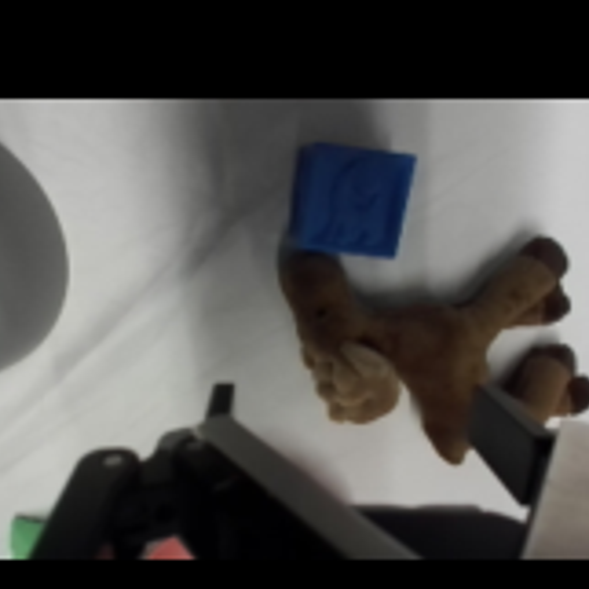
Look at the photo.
Q: What's the z-distance of the point at (x=133, y=312) from the camera? Answer in a sentence.
A: Its depth is about 29.8 centimetres.
Q: Give the depth of the point at (x=437, y=184) relative to the camera. Answer in a sentence.
A: Its depth is about 30.4 centimetres.
Q: How far back from the lens is the point at (x=107, y=393)? Answer in a sentence.
A: The camera is 30.9 centimetres from the point at (x=107, y=393).
